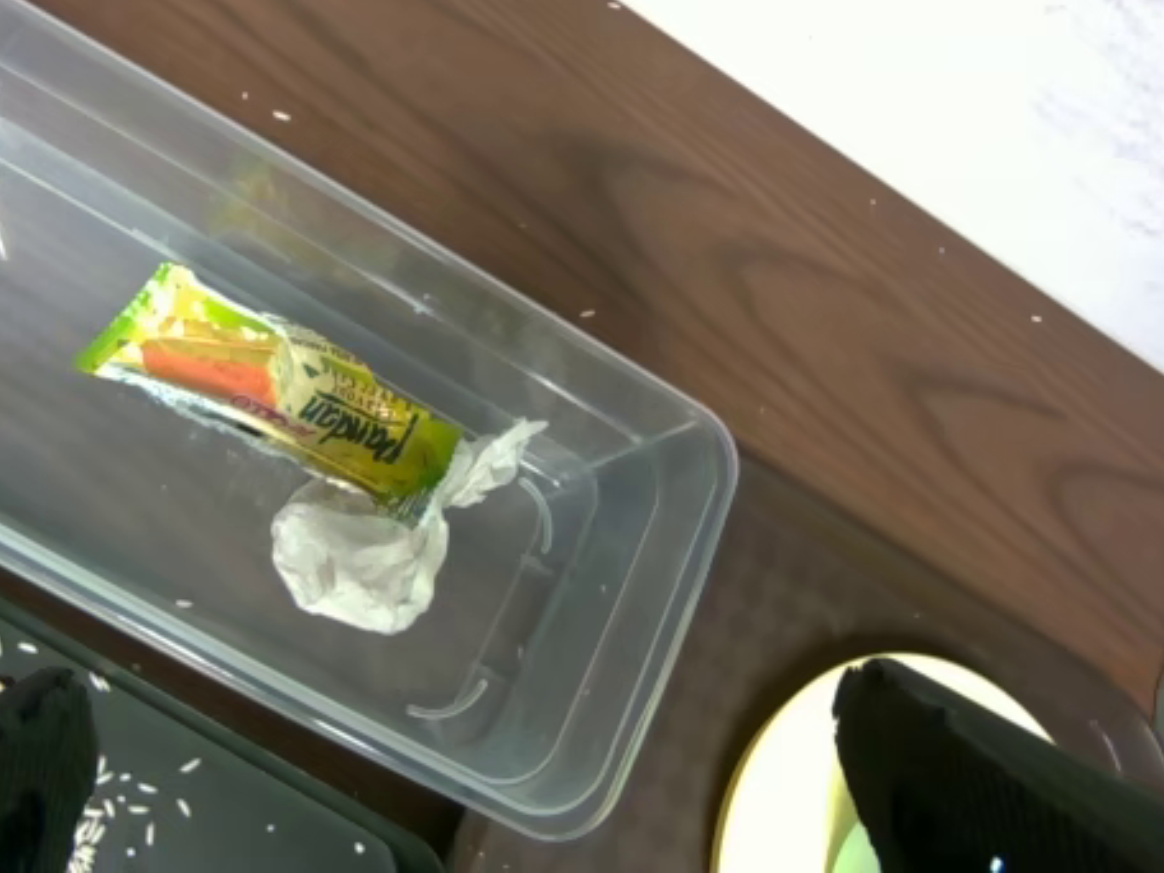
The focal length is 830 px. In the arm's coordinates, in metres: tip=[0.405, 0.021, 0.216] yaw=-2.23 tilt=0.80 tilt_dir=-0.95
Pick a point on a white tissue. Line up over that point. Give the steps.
White tissue: at (361, 562)
Going straight down, the gripper lands at: (285, 684)
Gap right in the image ≈ 0.022 m
Gap up in the image ≈ 0.041 m
Image right, in the arm's axes = (cos(yaw), sin(yaw)) = (cos(-2.23), sin(-2.23)) = (-0.612, -0.790)
Image up, in the arm's axes = (-sin(yaw), cos(yaw)) = (0.790, -0.612)
Move = gap right × image right + gap up × image up = 0.022 × (-0.612, -0.790) + 0.041 × (0.790, -0.612) = (0.019, -0.042) m
New position = tip + move = (0.405, 0.021) + (0.019, -0.042) = (0.424, -0.021) m
Distance to move = √(0.019² + (-0.042)²) = 0.046 m
Already lined up (within 0.02 m)? 0.046 ≥ 0.02, so no
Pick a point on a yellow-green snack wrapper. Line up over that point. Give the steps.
Yellow-green snack wrapper: at (231, 363)
Going straight down, the gripper lands at: (285, 684)
Gap right in the image ≈ -0.028 m
Gap up in the image ≈ 0.111 m
Image right, in the arm's axes = (cos(yaw), sin(yaw)) = (cos(-2.23), sin(-2.23)) = (-0.612, -0.790)
Image up, in the arm's axes = (-sin(yaw), cos(yaw)) = (0.790, -0.612)
Move = gap right × image right + gap up × image up = -0.028 × (-0.612, -0.790) + 0.111 × (0.790, -0.612) = (0.105, -0.046) m
New position = tip + move = (0.405, 0.021) + (0.105, -0.046) = (0.510, -0.025) m
Distance to move = √(0.105² + (-0.046)²) = 0.115 m
Already lined up (within 0.02 m)? 0.115 ≥ 0.02, so no
